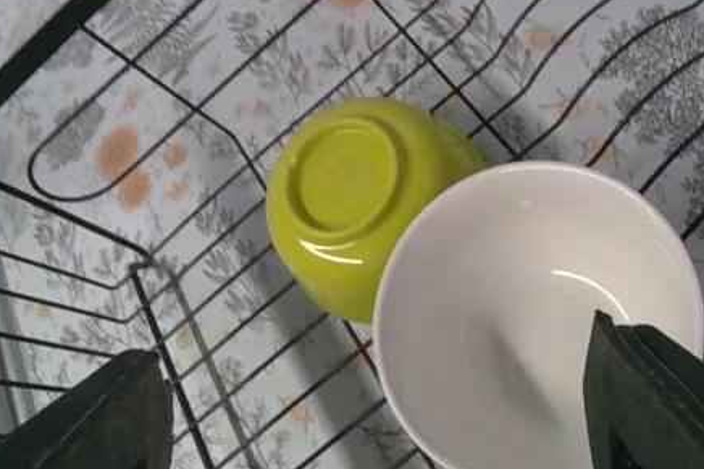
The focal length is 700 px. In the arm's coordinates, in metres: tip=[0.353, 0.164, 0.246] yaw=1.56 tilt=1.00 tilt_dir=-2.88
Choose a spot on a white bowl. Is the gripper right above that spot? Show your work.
White bowl: pixel (540, 248)
Spot straight below the gripper: (571, 465)
Error right in the picture ≈ -0.007 m
Error up in the picture ≈ 0.084 m
Picture right, in the arm's axes = (cos(yaw), sin(yaw)) = (cos(1.56), sin(1.56)) = (0.011, 1.000)
Picture up, in the arm's axes = (-sin(yaw), cos(yaw)) = (-1.000, 0.011)
Move = error right · picture right + error up · picture up = -0.007 · (0.011, 1.000) + 0.084 · (-1.000, 0.011) = (-0.084, -0.006) m
Goal = tip + move = (0.353, 0.164) + (-0.084, -0.006) = (0.269, 0.158) m
Distance to move = √((-0.084)² + (-0.006)²) = 0.084 m
Lined up (within 0.02 m)? 0.084 ≥ 0.02, so no
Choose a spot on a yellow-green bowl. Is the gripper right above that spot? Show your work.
Yellow-green bowl: pixel (373, 156)
Spot straight below the gripper: (571, 465)
Error right in the picture ≈ -0.071 m
Error up in the picture ≈ 0.128 m
Picture right, in the arm's axes = (cos(yaw), sin(yaw)) = (cos(1.56), sin(1.56)) = (0.011, 1.000)
Picture up, in the arm's axes = (-sin(yaw), cos(yaw)) = (-1.000, 0.011)
Move = error right · picture right + error up · picture up = -0.071 · (0.011, 1.000) + 0.128 · (-1.000, 0.011) = (-0.129, -0.070) m
Goal = tip + move = (0.353, 0.164) + (-0.129, -0.070) = (0.224, 0.094) m
Distance to move = √((-0.129)² + (-0.070)²) = 0.147 m
Lined up (within 0.02 m)? 0.147 ≥ 0.02, so no
